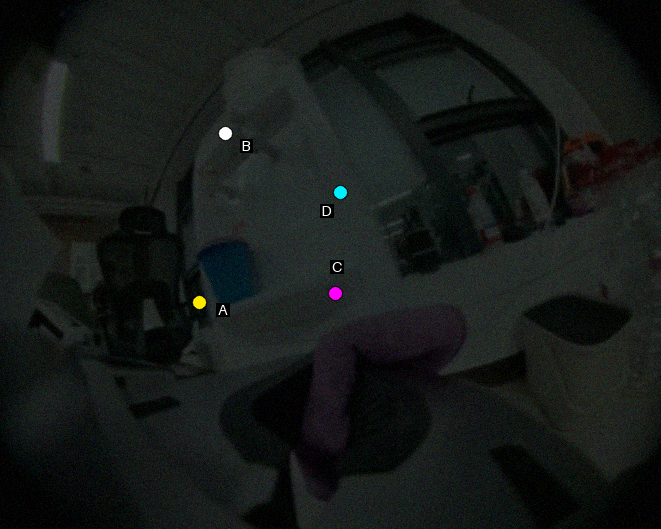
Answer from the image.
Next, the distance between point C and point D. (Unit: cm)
8.8 cm.
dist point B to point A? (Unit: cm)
213.6 cm.
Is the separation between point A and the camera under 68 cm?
No.
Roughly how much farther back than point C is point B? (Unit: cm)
8.5 cm.
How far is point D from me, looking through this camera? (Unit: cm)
13.7 cm.
